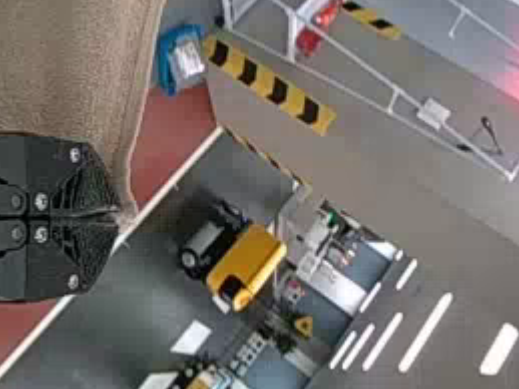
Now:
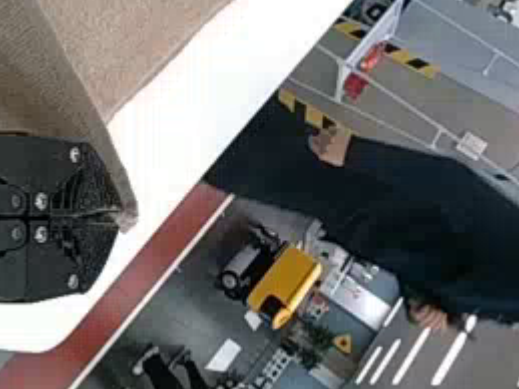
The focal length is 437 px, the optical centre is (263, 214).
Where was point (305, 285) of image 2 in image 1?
[268, 266]
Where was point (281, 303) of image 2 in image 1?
[241, 284]
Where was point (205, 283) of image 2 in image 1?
[164, 261]
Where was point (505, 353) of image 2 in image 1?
[471, 338]
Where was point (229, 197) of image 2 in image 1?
[182, 168]
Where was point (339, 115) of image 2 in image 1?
[291, 75]
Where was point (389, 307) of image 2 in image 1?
[366, 293]
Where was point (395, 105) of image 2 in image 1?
[353, 67]
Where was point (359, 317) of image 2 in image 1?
[336, 303]
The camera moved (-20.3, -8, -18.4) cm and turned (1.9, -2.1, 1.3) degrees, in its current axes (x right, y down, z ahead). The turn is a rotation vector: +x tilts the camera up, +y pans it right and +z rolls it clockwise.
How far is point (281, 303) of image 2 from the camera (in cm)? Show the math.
Match in image 1: (241, 284)
Lens distortion: small
Without the rotation = (241, 284) rotated by (-1.9, 2.1, -1.3) degrees = (259, 299)
Parallax in x = 259 − 281 = -22 px
Pixels from centre = 259 − 263 = -4 px
Depth = (focal length × move right − pixels from centre × move ahead) / parallax = (437 × (-20.3) − (-4) × (-18.4)) / (-22) = (-8871.1 − 73.6) / (-22) = -8944.7 / (-22) = 406.6 cm
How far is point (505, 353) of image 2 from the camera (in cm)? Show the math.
Match in image 1: (471, 338)
Lens distortion: small
Without the rotation = (471, 338) rotated by (-1.9, 2.1, -1.3) degrees = (496, 351)
Parallax in x = 496 − 505 = -9 px, too small to triangulate
Estimated depth ≈ 443.4 cm
